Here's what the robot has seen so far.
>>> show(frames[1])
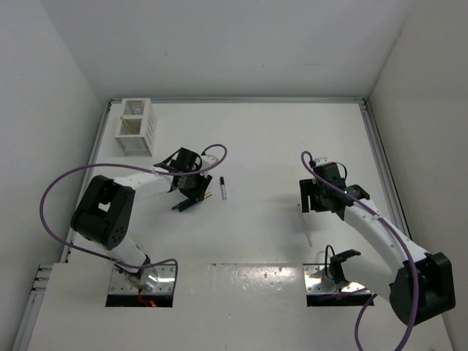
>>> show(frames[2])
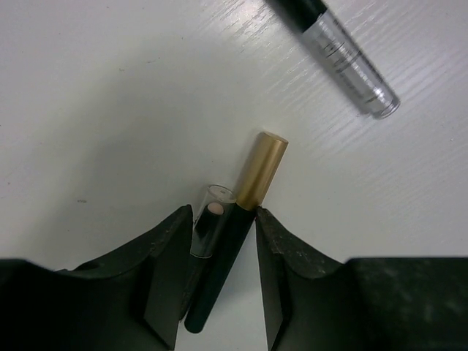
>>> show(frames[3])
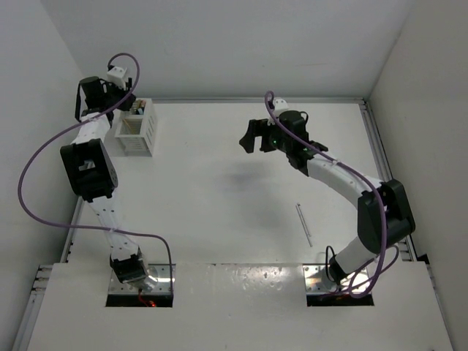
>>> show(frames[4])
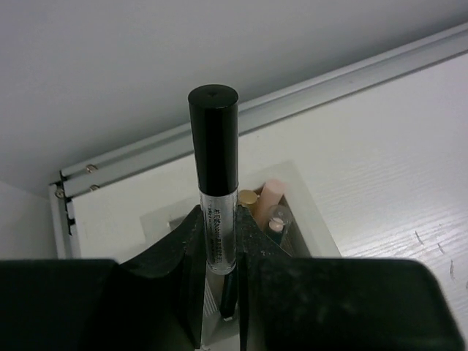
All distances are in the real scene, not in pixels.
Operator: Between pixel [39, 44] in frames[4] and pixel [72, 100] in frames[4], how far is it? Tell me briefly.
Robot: Just about 6.9 cm.
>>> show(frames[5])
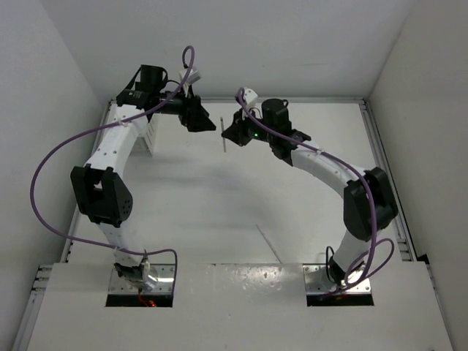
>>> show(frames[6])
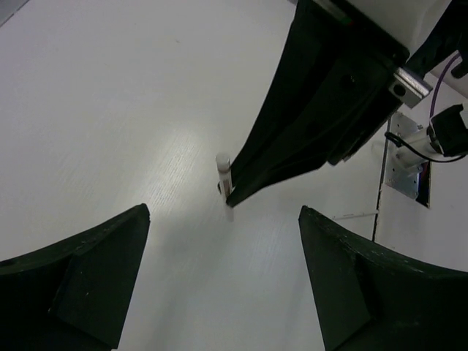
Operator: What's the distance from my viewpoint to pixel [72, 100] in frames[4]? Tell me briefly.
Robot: The camera is 30.3 cm from pixel [72, 100] in frames[4].
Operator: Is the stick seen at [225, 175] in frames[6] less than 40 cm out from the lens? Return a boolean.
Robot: true
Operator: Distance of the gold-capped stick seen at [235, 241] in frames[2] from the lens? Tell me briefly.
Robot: It's 15.1 cm away.
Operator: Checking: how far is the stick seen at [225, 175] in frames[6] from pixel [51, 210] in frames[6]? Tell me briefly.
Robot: Estimated: 29.0 cm.
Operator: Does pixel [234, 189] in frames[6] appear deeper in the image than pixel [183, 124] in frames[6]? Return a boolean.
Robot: false
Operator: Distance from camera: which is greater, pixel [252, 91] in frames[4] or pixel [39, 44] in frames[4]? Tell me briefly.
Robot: Pixel [252, 91] in frames[4], I'd say.
